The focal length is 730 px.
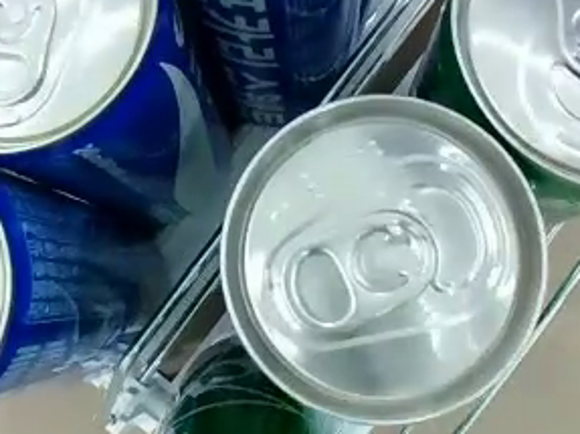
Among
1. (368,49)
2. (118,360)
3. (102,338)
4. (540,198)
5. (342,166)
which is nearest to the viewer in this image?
(342,166)

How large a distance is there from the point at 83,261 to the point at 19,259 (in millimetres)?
39

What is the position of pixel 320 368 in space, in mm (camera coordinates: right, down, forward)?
(5, 24, 112)

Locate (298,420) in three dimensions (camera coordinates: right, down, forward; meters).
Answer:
(0.002, 0.038, 0.132)

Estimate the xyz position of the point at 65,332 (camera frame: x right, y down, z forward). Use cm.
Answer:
(-4.6, 2.3, 14.2)

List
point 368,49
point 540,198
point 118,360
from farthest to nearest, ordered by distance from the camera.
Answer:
1. point 368,49
2. point 118,360
3. point 540,198

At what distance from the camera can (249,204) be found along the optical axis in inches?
4.58

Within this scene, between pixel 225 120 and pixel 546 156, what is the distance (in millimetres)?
144

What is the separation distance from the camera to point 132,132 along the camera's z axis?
0.439ft

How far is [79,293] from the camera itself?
0.149m

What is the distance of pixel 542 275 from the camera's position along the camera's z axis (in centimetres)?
11.4

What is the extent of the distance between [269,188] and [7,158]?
47 mm

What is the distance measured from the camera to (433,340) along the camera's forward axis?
0.112 meters

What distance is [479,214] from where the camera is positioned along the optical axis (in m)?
0.114

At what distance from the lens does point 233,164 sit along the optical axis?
0.820 ft

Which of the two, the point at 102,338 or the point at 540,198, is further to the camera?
the point at 102,338

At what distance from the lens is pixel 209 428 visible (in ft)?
0.403

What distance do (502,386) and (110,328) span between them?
0.140 meters

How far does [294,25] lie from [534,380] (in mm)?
156

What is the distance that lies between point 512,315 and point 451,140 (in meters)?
0.030

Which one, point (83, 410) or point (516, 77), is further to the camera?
point (83, 410)

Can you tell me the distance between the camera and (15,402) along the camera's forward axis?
25.3 centimetres

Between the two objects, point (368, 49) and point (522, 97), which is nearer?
point (522, 97)
